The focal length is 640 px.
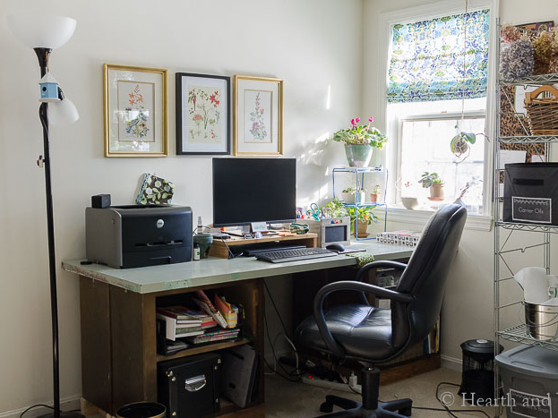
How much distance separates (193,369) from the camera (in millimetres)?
2734

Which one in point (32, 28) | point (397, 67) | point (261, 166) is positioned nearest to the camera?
point (32, 28)

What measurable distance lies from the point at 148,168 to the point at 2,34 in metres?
0.91

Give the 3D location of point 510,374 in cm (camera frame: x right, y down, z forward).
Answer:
(105, 75, 287)

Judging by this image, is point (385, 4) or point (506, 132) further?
point (385, 4)

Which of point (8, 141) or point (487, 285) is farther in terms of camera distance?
point (487, 285)

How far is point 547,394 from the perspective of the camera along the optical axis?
8.98 ft

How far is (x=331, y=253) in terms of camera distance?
324 cm

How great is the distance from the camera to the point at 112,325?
9.22 feet

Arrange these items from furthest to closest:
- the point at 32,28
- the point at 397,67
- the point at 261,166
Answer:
the point at 397,67
the point at 261,166
the point at 32,28

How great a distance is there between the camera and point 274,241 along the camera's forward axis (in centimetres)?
335

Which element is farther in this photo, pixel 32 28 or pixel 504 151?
pixel 504 151

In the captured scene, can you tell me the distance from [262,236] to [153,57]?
1.07 m

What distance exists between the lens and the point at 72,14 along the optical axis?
3002mm

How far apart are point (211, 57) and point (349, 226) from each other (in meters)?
1.20

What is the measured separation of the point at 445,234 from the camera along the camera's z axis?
97.2 inches

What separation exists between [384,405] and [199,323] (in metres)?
0.92

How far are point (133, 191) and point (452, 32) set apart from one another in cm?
206

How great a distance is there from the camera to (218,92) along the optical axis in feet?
11.4

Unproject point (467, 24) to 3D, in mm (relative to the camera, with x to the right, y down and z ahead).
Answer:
(1090, -1064, 3660)

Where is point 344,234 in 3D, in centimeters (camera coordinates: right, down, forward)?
(37, 14, 355)

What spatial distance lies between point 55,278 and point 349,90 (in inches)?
88.7

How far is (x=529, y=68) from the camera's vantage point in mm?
2779
